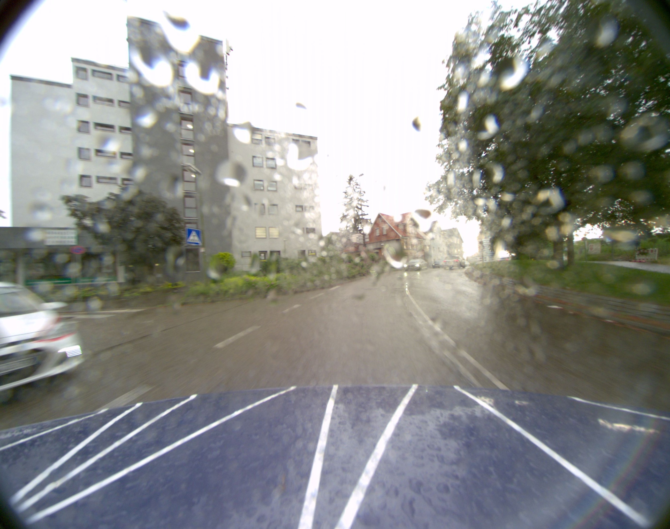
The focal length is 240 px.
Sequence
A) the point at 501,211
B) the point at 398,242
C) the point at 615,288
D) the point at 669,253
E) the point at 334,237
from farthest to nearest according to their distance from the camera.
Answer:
the point at 334,237 > the point at 398,242 > the point at 669,253 > the point at 501,211 > the point at 615,288

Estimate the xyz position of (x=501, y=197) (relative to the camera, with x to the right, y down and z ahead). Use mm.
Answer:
(10648, -4485, 15131)

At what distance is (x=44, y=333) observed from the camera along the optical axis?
335cm

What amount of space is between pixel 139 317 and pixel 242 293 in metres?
3.74

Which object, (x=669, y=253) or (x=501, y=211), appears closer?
(x=501, y=211)

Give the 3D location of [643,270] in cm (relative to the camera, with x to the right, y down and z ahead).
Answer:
(2080, 21, 1595)

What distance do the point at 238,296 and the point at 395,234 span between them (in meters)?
35.1

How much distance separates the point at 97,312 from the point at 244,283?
583 cm

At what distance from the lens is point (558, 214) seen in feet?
43.3

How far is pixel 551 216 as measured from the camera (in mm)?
12373

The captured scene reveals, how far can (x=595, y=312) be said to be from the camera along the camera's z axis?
236 inches

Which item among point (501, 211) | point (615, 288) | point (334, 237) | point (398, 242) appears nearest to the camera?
point (615, 288)

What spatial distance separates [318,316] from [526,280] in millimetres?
9390

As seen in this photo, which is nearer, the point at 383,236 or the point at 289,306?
the point at 289,306

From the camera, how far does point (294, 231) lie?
28286mm

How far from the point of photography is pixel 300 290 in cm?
1274

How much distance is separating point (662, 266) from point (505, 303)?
1915cm

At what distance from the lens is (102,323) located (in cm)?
784

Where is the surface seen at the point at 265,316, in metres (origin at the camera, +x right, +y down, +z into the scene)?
(-2.35, 1.63, 7.83)

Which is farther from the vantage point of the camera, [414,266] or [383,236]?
[383,236]

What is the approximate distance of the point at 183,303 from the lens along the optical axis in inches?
406

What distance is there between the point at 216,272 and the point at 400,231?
31055mm

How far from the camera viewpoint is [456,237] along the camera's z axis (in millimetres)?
61426
